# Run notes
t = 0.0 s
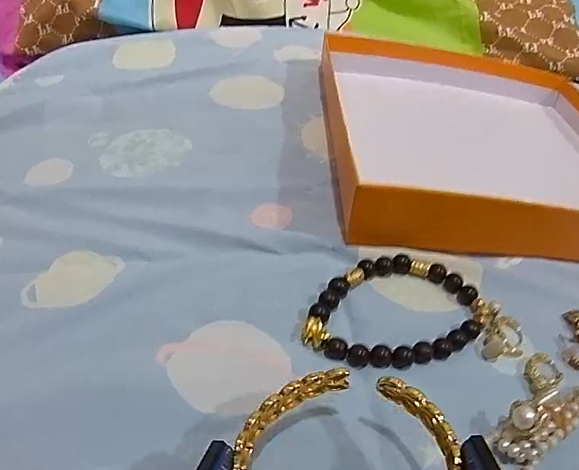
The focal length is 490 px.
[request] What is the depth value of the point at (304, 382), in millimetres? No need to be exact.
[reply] Around 134 mm
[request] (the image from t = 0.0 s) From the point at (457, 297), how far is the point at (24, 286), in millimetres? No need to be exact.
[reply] Around 183 mm
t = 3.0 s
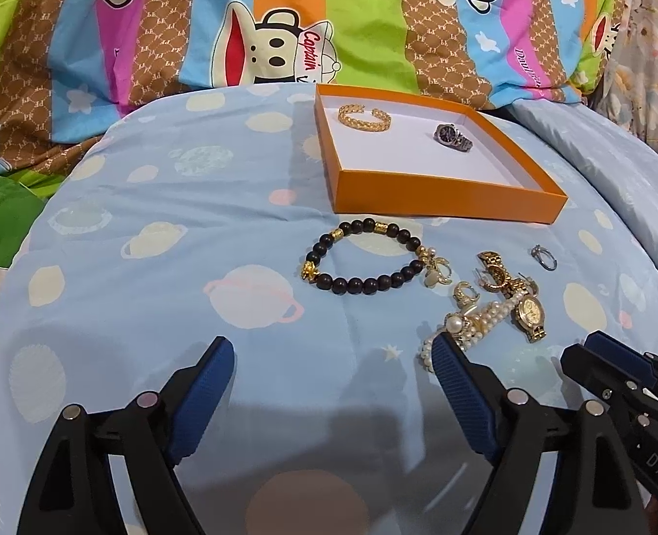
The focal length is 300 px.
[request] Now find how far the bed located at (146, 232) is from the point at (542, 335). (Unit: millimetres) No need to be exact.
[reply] Around 256 mm
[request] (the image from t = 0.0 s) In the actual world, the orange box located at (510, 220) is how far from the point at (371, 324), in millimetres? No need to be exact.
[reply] Around 79 mm
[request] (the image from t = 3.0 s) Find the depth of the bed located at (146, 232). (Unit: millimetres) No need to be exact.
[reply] Around 170 mm
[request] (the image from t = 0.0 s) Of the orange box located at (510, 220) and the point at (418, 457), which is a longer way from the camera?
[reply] The orange box located at (510, 220)
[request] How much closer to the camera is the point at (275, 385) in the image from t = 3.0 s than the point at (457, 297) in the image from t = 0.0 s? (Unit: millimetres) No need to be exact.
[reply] 70 mm
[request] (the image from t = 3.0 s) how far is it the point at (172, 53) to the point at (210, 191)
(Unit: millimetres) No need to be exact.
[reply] Around 393 mm
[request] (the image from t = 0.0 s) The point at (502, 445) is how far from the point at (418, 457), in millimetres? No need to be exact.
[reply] Around 29 mm
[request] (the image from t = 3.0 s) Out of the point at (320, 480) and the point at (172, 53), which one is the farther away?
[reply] The point at (172, 53)
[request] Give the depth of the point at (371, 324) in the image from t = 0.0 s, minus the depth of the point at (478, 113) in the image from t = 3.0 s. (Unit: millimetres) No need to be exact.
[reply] -132 mm
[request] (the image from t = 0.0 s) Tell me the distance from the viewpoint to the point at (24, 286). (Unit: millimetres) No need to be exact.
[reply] Around 185 mm
